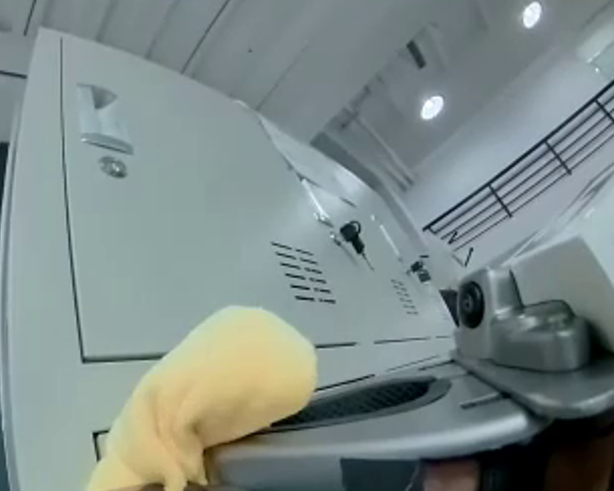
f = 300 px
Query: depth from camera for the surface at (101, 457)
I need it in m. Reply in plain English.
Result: Relative to the camera, the surface at (101, 457) sits at a depth of 0.075 meters.
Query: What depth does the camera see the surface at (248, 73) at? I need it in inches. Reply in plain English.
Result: The surface at (248, 73) lies at roughly 66.8 inches from the camera.
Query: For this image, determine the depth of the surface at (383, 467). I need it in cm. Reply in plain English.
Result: The surface at (383, 467) lies at roughly 6.6 centimeters from the camera.
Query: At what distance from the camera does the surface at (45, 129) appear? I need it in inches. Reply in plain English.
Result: The distance between the lens and the surface at (45, 129) is 6.4 inches.
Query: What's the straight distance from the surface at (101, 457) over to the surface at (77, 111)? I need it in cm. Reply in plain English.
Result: The distance of the surface at (101, 457) from the surface at (77, 111) is about 25.8 centimeters.
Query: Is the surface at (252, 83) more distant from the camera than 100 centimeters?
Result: yes
